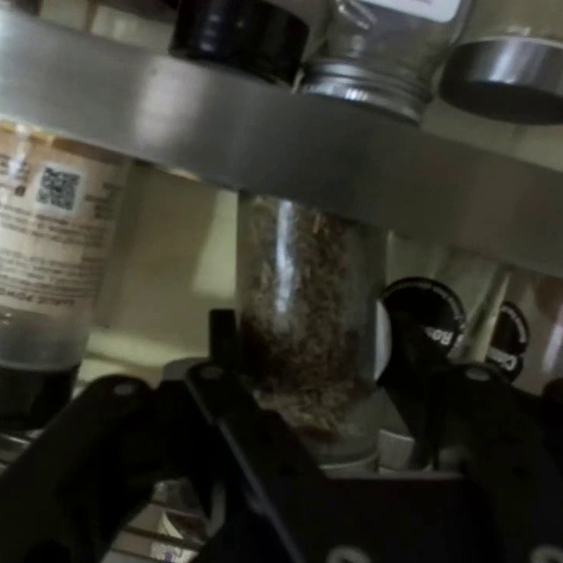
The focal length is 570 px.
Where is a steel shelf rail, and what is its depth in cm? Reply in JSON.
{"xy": [166, 105], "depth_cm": 13.7}
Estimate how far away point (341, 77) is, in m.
0.177
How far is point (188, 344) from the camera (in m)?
0.236
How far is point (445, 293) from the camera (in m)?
0.185
